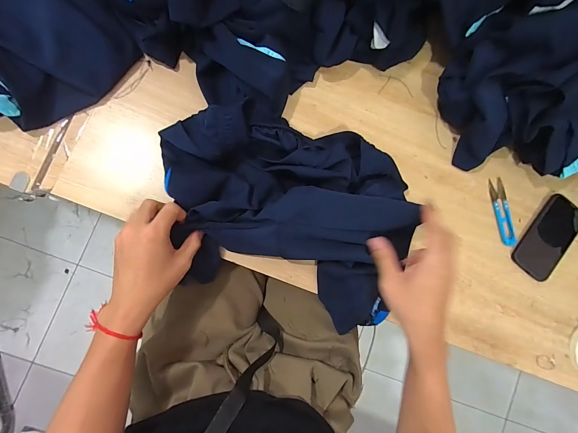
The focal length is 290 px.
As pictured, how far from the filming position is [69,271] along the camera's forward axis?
1.195 m

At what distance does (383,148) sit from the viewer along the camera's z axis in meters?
0.503

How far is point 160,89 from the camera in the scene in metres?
0.462

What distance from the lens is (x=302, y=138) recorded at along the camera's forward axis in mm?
433

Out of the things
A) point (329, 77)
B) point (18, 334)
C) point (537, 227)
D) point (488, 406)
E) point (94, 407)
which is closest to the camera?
point (94, 407)

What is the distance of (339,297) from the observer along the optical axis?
0.471 meters

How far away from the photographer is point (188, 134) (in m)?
0.430

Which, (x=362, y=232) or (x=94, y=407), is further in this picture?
(x=362, y=232)

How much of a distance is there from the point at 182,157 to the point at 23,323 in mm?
1296

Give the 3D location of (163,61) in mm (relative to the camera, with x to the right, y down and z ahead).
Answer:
(-196, -242, 456)

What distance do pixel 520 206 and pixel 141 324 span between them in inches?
24.93

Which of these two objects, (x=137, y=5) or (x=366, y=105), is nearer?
(x=137, y=5)

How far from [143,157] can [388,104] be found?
41.7 cm

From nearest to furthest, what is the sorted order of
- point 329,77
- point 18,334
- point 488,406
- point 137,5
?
1. point 137,5
2. point 329,77
3. point 18,334
4. point 488,406

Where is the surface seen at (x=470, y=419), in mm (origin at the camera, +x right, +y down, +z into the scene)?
(868, 968, 1389)

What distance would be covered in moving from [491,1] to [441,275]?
39.9 centimetres

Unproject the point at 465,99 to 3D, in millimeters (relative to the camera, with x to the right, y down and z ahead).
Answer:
(276, -183, 454)

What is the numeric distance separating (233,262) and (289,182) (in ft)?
0.517

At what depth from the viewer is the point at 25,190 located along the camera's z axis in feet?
1.430

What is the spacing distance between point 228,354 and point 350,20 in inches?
21.26

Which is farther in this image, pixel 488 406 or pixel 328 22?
pixel 488 406

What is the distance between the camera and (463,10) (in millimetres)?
423

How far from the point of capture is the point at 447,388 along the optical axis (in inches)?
14.18
